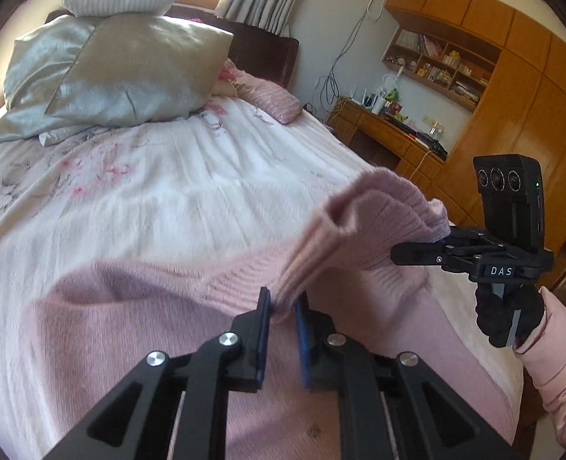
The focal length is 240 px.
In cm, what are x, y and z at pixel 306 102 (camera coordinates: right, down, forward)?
(21.5, -116.0, 191.7)

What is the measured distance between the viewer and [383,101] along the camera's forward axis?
1.831 m

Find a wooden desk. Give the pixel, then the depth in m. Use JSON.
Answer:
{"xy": [390, 132], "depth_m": 1.720}

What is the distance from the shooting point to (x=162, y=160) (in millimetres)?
338

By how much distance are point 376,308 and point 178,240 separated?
234 millimetres

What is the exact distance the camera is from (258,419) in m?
0.131

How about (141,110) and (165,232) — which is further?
(141,110)

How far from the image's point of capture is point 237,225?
282 mm

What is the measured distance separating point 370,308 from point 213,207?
0.734ft

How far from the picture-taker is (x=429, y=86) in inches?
66.26

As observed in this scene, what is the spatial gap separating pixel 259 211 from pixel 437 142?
5.852 feet

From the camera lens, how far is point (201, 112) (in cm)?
57.0

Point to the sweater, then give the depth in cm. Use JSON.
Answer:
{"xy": [137, 312], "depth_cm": 15.0}

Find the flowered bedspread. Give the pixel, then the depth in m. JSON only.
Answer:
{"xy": [160, 186], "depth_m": 0.295}

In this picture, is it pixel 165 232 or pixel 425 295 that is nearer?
pixel 165 232

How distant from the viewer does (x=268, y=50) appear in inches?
50.01

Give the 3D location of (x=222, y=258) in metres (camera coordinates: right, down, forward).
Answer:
(-0.063, 0.030, 0.240)

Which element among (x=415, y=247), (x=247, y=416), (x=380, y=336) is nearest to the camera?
(x=247, y=416)

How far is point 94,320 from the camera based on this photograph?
0.126 metres

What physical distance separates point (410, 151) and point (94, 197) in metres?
1.953
